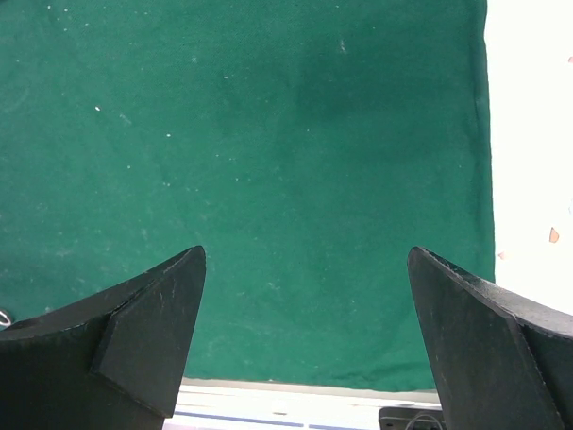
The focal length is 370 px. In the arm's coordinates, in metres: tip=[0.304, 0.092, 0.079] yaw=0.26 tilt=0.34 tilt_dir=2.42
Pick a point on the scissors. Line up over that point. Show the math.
Scissors: pixel (5, 317)
Going straight down, the gripper lands at: (330, 173)
Gap right in the image ≈ -0.317 m
Gap up in the image ≈ -0.191 m
Image right, in the arm's axes = (cos(yaw), sin(yaw)) = (cos(0.26), sin(0.26)) = (0.966, 0.257)
Image up, in the arm's axes = (-sin(yaw), cos(yaw)) = (-0.257, 0.966)
Move = gap right × image right + gap up × image up = -0.317 × (0.966, 0.257) + (-0.191) × (-0.257, 0.966) = (-0.257, -0.266) m
Target = tip + move = (0.304, 0.092) + (-0.257, -0.266) = (0.047, -0.174) m
Length of the move = √((-0.257)² + (-0.266)²) = 0.370 m
Lined up already (within 0.02 m)? 0.370 ≥ 0.02, so no
